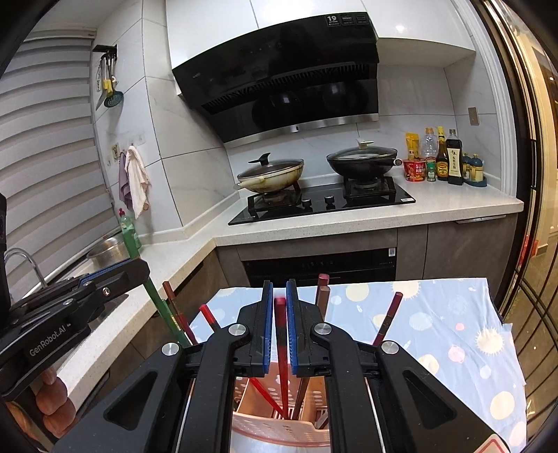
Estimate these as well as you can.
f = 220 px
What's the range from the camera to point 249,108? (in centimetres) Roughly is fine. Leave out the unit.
98
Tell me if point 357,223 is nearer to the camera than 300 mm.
No.
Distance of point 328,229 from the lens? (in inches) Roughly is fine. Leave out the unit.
28
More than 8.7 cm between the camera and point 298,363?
No.
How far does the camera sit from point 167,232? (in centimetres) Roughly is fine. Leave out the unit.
87
